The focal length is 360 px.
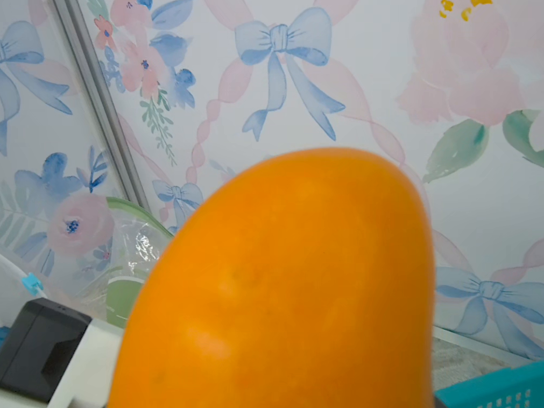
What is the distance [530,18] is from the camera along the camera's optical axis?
0.33 meters

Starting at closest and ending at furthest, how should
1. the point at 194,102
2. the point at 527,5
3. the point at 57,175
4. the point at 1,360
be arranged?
the point at 1,360 → the point at 527,5 → the point at 194,102 → the point at 57,175

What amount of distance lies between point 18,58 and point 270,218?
0.70m

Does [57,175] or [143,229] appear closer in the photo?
[143,229]

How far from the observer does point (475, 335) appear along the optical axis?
0.52m

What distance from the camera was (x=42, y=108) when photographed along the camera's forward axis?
63.7 centimetres

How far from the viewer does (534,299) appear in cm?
45.0

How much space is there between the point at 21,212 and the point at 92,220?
13.3cm

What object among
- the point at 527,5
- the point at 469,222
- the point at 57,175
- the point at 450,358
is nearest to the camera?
the point at 527,5

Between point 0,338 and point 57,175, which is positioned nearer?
point 0,338

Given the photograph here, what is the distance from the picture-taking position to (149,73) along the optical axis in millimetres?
621

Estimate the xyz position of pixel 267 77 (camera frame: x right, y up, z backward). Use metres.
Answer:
(-0.006, 0.165, -0.507)

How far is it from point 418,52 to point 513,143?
13.9 centimetres

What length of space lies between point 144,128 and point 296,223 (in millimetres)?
693

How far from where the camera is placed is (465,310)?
20.20 inches

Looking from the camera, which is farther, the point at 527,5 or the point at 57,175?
the point at 57,175

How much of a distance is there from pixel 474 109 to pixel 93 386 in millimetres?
416

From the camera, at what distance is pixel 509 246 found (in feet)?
1.44

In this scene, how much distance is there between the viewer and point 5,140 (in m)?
0.60

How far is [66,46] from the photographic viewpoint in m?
0.65

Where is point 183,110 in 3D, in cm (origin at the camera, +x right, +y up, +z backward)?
(-15.0, 14.8, -62.1)

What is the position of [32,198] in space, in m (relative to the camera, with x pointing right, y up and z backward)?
(-0.421, 0.008, -0.648)

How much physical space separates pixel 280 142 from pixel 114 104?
369 millimetres
